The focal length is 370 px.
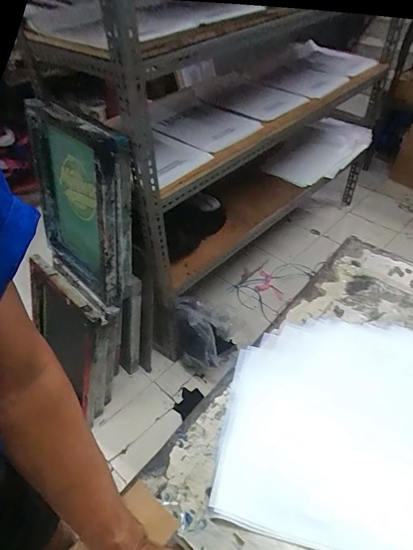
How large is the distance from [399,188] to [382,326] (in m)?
1.609

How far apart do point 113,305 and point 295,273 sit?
3.107 ft

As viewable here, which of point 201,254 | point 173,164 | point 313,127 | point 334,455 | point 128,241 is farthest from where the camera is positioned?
point 313,127

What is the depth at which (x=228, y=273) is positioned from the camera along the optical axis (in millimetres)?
1865

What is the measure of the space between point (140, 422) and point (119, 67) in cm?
111.2

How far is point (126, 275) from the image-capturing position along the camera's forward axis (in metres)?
1.108

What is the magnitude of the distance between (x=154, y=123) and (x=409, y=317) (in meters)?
0.908

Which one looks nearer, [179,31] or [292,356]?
[292,356]

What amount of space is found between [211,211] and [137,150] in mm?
512

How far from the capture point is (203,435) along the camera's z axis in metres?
0.531

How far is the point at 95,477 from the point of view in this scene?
1.251 ft

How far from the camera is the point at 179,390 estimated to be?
1399 mm

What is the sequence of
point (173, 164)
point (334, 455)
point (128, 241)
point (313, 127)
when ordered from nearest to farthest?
point (334, 455), point (128, 241), point (173, 164), point (313, 127)

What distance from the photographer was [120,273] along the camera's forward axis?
1071 mm

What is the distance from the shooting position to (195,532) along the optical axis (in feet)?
1.477

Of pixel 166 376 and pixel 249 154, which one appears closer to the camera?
pixel 249 154

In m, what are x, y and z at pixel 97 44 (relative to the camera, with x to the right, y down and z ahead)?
(-0.217, -0.459, 0.742)

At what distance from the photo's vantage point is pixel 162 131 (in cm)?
115.8

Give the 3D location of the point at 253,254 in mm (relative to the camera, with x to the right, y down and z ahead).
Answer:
(240, -104, 1901)

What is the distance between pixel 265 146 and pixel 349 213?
1096mm

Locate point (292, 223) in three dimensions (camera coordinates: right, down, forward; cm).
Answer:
(46.2, -28.0, 201.7)

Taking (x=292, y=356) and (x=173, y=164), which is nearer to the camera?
(x=292, y=356)

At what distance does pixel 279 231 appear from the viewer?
1960 mm
